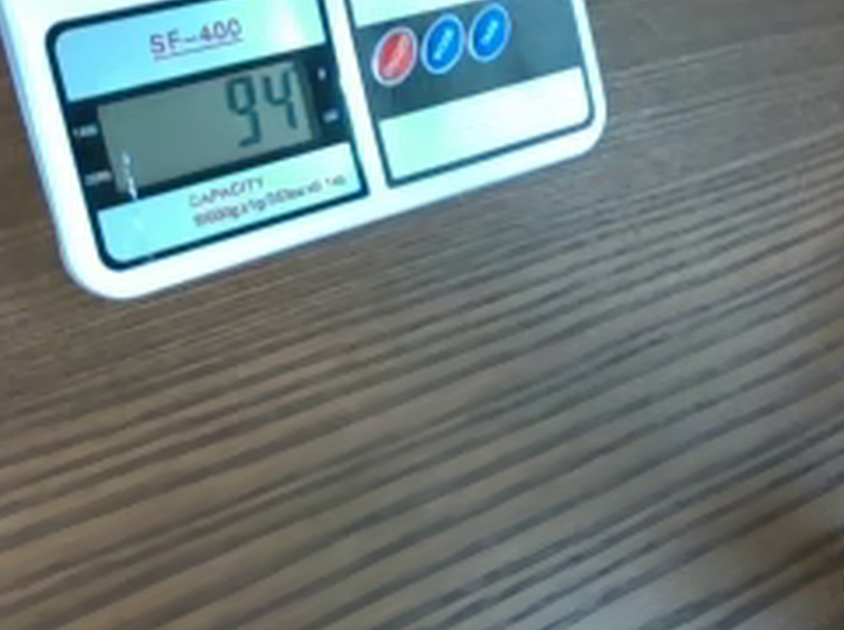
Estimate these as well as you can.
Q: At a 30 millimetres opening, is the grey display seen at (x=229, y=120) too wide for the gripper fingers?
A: no
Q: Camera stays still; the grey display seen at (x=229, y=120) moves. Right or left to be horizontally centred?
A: right
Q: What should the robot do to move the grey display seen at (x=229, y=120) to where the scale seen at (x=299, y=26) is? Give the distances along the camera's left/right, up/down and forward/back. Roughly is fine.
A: 16 millimetres right, 23 millimetres up, 8 millimetres forward
